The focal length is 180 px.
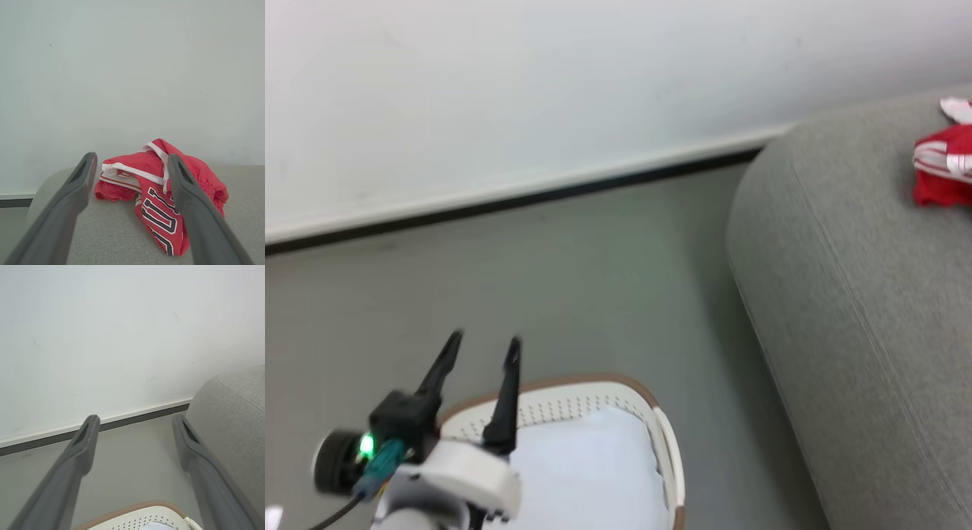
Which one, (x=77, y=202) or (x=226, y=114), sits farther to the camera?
(x=226, y=114)

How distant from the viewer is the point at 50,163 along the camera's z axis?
2.135ft

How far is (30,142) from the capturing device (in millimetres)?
600

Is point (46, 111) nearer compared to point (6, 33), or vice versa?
point (6, 33)

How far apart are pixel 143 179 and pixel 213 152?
2.316ft

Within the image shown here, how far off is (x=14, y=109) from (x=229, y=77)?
77.9 cm

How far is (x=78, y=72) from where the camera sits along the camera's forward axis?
565 millimetres

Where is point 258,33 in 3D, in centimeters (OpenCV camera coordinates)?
(46.7, -36.7, 66.7)

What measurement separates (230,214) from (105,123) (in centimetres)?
47.5

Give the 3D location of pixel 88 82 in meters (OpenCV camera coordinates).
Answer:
(-0.143, -0.160, 0.585)

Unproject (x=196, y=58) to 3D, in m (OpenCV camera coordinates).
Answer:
(0.225, -0.263, 0.650)

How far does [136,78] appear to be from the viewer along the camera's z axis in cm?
62.3

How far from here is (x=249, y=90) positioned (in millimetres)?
762

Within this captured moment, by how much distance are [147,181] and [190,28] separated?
55.9cm

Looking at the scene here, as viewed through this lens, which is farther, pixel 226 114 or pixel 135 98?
pixel 226 114

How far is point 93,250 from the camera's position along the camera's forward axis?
0.246 metres

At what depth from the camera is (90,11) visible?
0.513 metres

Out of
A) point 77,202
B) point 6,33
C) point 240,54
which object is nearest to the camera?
point 77,202

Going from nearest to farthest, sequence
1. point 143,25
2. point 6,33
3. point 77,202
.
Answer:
point 77,202, point 6,33, point 143,25

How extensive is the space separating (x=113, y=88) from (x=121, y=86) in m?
0.026

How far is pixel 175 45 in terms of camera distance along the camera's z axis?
2.015ft

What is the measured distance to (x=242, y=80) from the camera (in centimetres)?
73.5

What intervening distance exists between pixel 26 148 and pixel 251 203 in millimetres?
672
